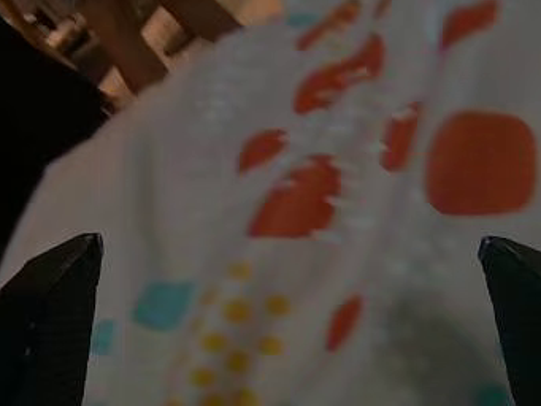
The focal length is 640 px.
Is the spot at pixel (345, 124) more distant from the camera than 49 centimetres?
[A] No [B] Yes
A

Is the spot at pixel (175, 354) more distant from the camera than 50 centimetres?
[A] Yes [B] No
B

Is the spot at pixel (365, 108) more distant from the camera than 11 centimetres?
[A] No [B] Yes
B

